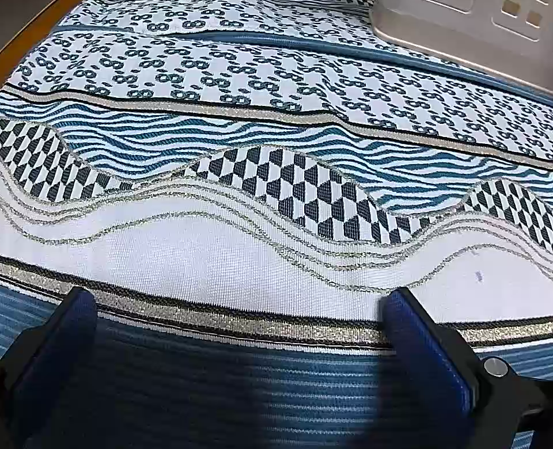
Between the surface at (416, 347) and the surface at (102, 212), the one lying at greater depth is the surface at (102, 212).
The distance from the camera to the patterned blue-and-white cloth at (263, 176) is 14 cm.
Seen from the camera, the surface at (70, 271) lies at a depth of 11 cm.
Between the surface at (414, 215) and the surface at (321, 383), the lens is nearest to the surface at (321, 383).
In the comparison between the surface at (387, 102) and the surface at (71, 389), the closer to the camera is the surface at (71, 389).
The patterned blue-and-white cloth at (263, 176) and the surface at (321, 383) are 8 cm apart.
